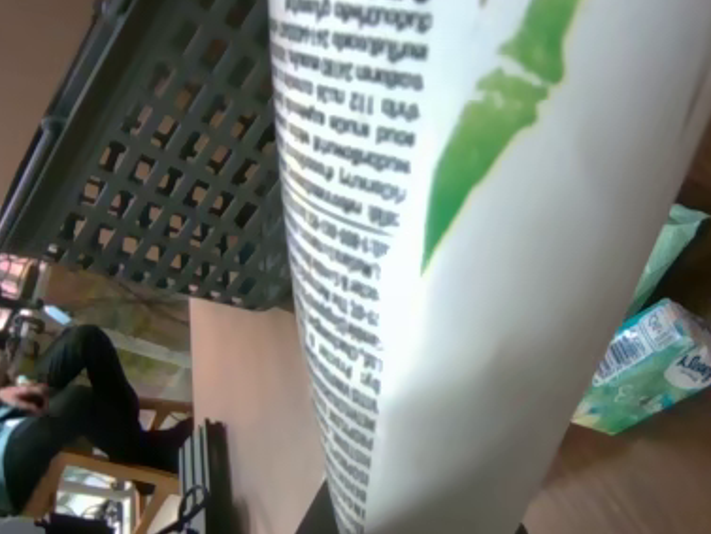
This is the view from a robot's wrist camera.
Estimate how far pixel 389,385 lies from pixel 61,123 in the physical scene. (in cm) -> 44.1 cm
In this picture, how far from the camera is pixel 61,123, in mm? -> 437 mm
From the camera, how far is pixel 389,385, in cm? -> 6.2 cm
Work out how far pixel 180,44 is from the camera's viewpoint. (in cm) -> 42.4 cm
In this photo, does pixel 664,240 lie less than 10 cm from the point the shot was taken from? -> no
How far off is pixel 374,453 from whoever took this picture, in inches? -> 2.6 in
